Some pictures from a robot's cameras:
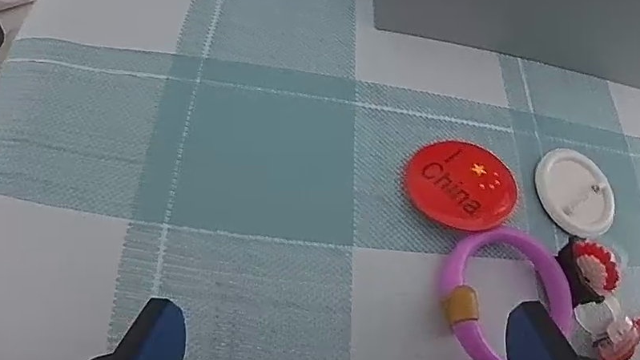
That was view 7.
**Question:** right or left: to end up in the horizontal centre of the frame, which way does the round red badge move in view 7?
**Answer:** left

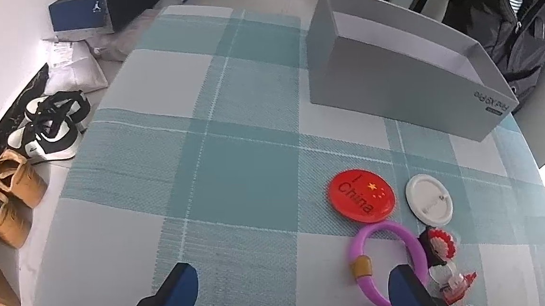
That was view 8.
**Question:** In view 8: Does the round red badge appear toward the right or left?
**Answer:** right

